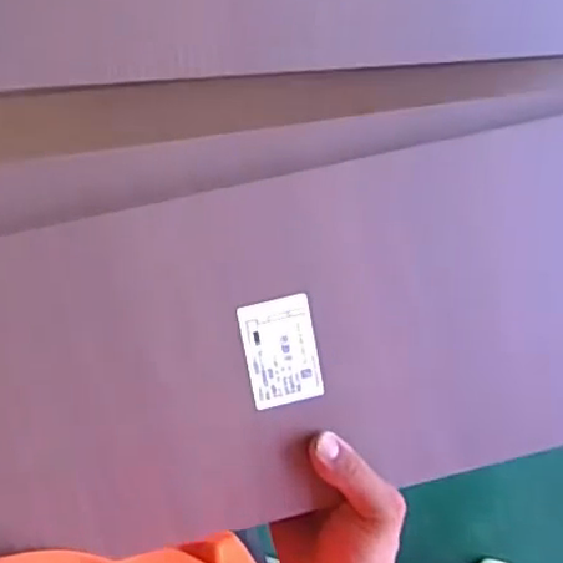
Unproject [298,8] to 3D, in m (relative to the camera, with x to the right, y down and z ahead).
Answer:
(0.008, -0.157, 0.474)

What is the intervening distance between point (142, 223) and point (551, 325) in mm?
254

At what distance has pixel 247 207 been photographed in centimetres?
43.4

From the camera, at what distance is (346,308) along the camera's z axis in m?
0.46

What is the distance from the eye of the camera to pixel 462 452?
487 millimetres

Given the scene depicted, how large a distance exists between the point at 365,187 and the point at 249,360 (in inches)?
4.52

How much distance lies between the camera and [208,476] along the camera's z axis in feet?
1.46

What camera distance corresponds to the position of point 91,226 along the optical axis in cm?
41.1

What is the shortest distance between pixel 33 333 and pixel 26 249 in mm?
45

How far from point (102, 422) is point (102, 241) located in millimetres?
100

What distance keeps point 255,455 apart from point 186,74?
8.78 inches

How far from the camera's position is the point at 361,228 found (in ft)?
1.49

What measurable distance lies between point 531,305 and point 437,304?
0.195 ft

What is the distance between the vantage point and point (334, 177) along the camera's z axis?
445 mm

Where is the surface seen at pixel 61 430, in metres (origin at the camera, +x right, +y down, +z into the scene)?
(-0.121, 0.082, 0.423)

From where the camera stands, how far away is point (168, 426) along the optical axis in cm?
43.3

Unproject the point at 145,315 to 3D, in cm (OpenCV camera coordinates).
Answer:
(-7.4, 1.9, 42.2)

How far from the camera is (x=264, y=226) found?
0.44 m
